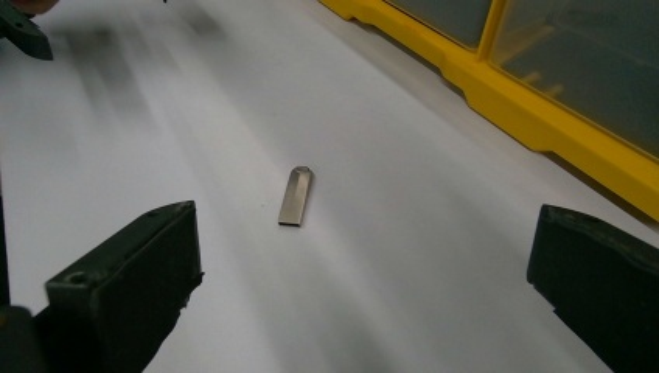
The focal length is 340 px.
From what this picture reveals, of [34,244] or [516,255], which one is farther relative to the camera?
[34,244]

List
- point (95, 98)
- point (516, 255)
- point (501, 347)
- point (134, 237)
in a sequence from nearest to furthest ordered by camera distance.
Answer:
1. point (134, 237)
2. point (501, 347)
3. point (516, 255)
4. point (95, 98)

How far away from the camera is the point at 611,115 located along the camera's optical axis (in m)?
0.164

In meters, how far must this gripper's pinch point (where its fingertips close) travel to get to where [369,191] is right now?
0.081

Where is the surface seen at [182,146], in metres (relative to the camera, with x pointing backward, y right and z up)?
(-0.226, -0.098, 0.026)

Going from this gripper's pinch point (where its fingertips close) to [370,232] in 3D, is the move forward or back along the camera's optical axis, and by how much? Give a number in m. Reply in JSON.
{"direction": "forward", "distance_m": 0.064}

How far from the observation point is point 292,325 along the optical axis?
15.2 centimetres

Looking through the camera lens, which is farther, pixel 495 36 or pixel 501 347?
pixel 495 36

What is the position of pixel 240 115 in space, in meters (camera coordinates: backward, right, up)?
(-0.239, -0.063, 0.050)

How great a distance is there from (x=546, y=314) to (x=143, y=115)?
275 millimetres

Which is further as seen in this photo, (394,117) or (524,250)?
(394,117)

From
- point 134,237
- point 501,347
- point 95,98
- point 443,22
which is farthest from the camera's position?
point 95,98

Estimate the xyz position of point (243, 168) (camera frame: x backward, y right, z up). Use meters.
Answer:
(-0.210, -0.053, 0.011)

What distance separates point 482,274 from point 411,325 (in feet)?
0.140

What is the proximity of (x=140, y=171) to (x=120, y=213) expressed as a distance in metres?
0.031

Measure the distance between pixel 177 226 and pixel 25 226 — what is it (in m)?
0.191

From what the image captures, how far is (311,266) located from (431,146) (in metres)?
0.104

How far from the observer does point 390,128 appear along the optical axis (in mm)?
220

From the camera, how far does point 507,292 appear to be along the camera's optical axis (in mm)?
153

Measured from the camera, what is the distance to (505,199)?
0.181m

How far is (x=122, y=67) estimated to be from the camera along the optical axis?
289mm

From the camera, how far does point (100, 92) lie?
0.270 metres

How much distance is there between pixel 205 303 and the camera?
16.2cm

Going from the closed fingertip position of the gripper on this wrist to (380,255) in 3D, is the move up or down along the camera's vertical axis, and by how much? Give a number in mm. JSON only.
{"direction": "down", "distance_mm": 28}

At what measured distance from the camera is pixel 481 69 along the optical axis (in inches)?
8.15

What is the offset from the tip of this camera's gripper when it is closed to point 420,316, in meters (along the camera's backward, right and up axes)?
(-0.038, 0.032, -0.051)

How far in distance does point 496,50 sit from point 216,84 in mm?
198
